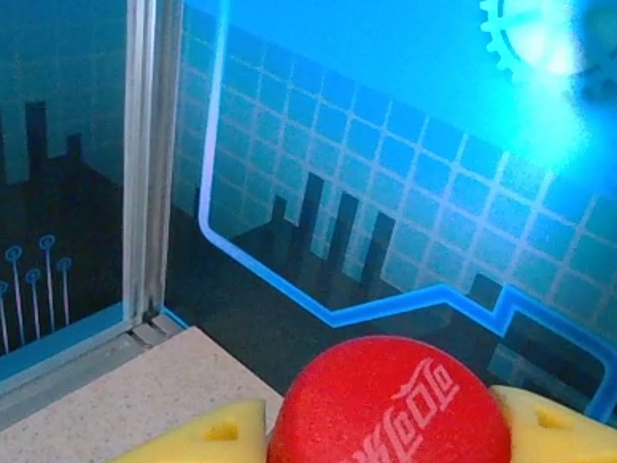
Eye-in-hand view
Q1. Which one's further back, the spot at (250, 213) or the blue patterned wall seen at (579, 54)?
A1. The spot at (250, 213)

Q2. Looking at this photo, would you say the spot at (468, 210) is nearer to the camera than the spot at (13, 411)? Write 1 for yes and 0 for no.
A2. 1

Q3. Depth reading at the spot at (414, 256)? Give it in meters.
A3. 0.566 m

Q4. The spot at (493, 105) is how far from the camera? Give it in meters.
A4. 0.468 m

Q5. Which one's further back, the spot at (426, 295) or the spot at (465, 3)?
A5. The spot at (426, 295)

